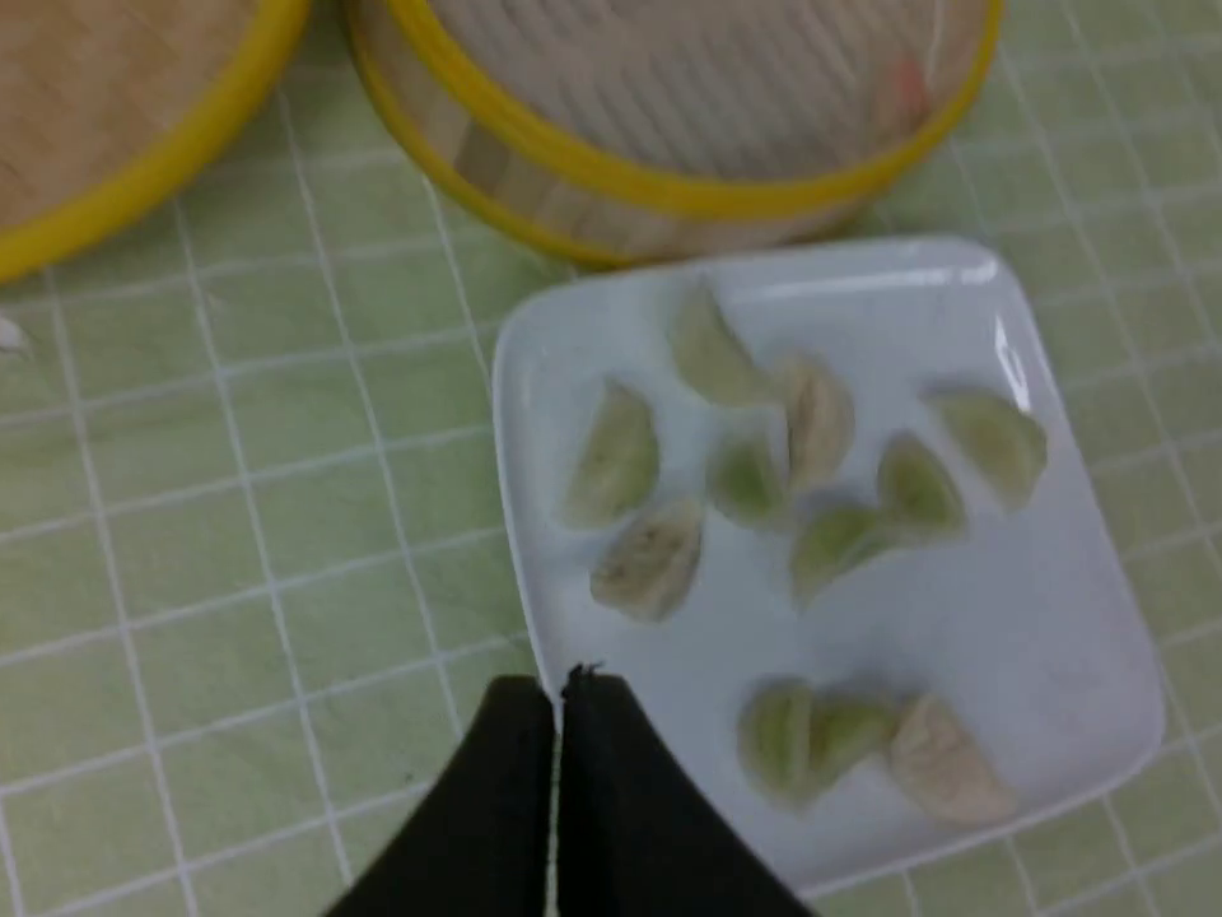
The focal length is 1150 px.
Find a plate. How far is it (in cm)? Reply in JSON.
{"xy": [990, 619], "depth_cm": 45.0}
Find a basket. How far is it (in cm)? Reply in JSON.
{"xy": [646, 129], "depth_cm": 44.5}
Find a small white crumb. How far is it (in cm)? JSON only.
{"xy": [5, 339], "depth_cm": 39.3}
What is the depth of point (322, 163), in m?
0.44
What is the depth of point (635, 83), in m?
0.45
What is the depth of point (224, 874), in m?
0.36
